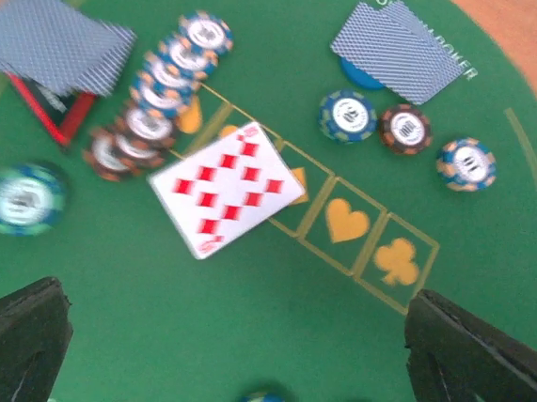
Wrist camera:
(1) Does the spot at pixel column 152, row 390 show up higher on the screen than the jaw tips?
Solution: No.
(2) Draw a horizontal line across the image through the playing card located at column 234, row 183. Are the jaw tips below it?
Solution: Yes.
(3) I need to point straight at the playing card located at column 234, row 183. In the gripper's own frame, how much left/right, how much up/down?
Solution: Left: 1cm; down: 4cm.
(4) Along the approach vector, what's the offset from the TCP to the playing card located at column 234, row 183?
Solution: ~15cm.
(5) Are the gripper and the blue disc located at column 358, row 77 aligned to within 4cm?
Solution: No.
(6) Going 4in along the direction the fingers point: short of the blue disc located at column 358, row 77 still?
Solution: Yes.
